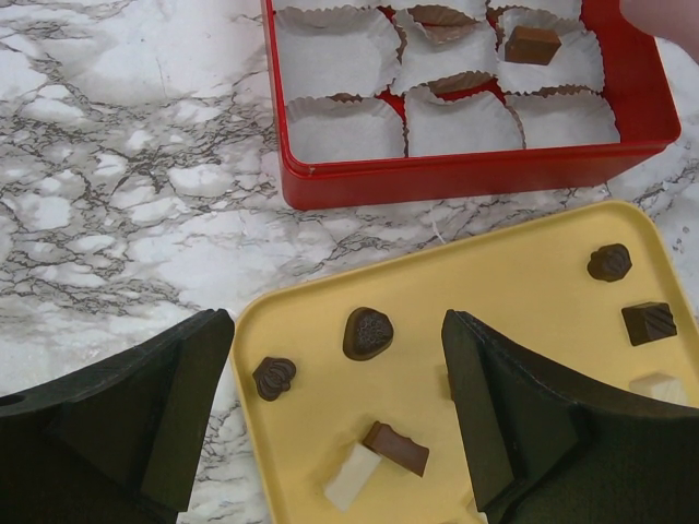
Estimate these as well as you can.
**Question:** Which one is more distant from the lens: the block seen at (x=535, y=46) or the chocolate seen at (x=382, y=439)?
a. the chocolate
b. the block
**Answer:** b

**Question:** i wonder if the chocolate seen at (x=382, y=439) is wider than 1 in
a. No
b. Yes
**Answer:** a

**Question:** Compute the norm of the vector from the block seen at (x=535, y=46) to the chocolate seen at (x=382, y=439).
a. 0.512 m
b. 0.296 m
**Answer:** b

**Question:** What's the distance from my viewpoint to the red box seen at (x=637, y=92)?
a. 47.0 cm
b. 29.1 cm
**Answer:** b

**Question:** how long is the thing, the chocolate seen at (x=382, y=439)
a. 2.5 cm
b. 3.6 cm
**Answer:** b

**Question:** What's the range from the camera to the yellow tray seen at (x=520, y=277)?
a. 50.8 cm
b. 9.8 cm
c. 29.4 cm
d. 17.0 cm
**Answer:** c

